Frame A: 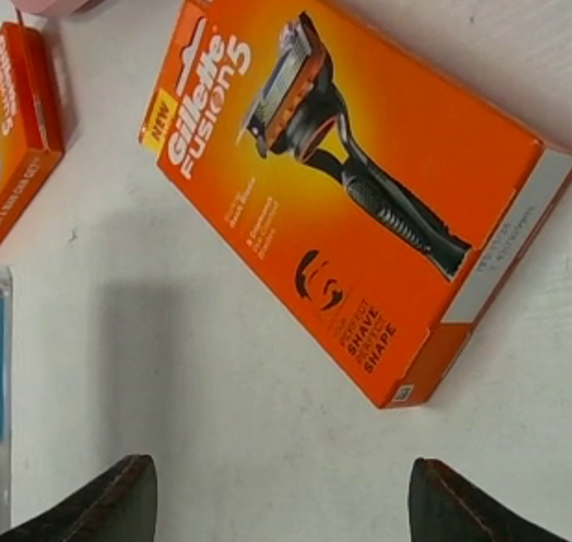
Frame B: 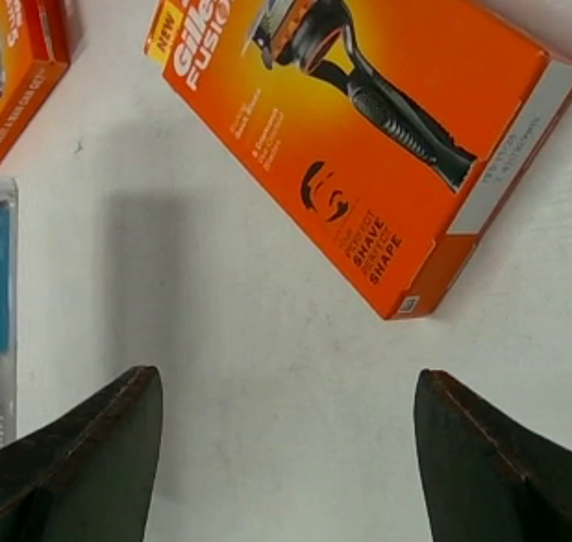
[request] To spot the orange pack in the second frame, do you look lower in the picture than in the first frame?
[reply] No
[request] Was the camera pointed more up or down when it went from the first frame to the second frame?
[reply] Down
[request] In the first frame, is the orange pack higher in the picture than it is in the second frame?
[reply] No
